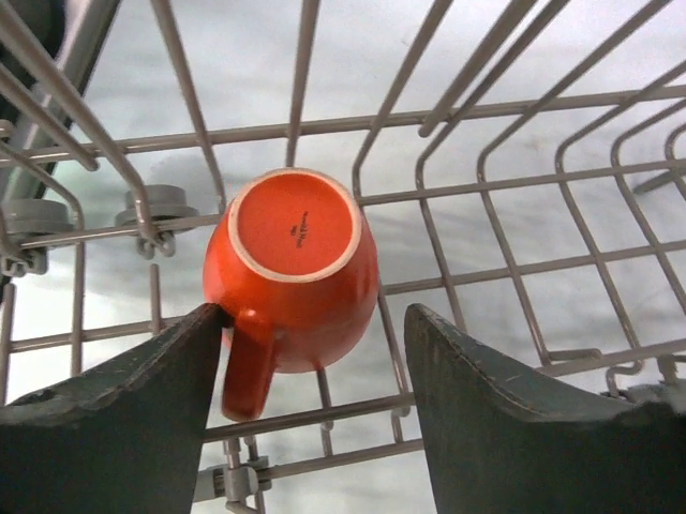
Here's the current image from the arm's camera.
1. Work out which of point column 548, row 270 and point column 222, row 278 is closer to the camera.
Point column 222, row 278
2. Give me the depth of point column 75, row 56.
22 centimetres
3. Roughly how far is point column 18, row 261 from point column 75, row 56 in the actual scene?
11 centimetres
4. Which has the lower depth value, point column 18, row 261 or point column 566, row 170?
Point column 18, row 261
